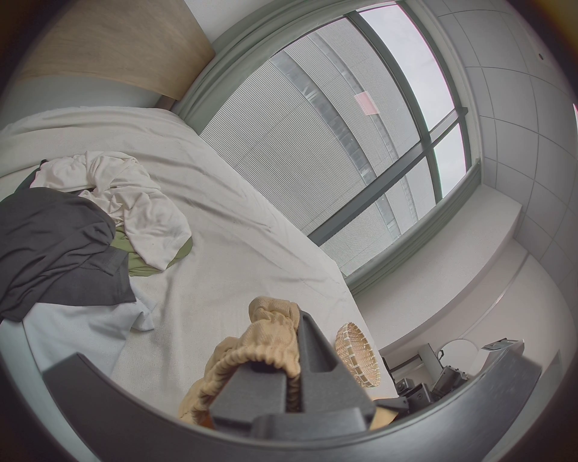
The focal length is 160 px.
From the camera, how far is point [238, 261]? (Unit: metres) 0.43 metres
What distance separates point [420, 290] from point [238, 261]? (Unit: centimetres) 201 centimetres
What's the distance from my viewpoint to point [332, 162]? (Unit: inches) 48 inches
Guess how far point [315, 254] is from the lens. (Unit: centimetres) 120 centimetres
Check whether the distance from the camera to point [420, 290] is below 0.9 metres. no
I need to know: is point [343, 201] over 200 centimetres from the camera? no
